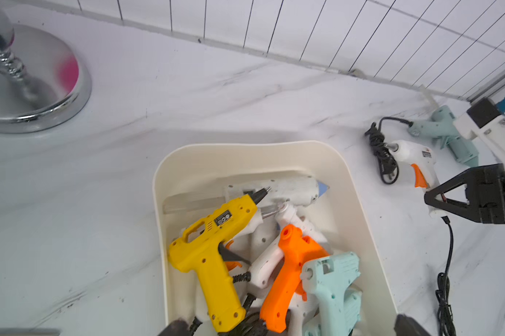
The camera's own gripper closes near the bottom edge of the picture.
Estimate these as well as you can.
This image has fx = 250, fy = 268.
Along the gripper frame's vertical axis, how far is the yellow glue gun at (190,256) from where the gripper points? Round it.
The gripper's vertical error to the yellow glue gun at (190,256), expressed in its own frame, is 9 centimetres down.
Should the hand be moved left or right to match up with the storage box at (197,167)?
Looks like left.
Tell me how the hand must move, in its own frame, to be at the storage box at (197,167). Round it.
The TCP reaches the storage box at (197,167) after a tool-frame translation of 12 centimetres left, 4 centimetres down and 25 centimetres forward.
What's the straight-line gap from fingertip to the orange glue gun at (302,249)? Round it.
About 20 centimetres from the orange glue gun at (302,249).
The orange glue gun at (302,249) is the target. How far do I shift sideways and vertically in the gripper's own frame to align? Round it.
To center the orange glue gun at (302,249) on the tool axis, the gripper moves 2 centimetres right and 11 centimetres down.
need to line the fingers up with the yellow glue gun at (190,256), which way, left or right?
Hmm, left.
